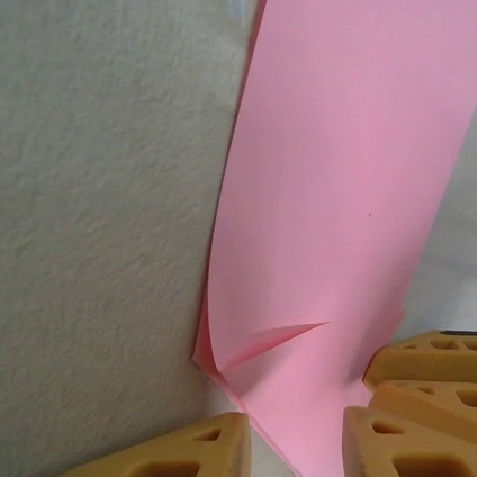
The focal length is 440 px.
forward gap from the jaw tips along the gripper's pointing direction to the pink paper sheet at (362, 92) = 37 mm.
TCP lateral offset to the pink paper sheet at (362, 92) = 16 mm to the right.
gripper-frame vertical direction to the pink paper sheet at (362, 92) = Up.
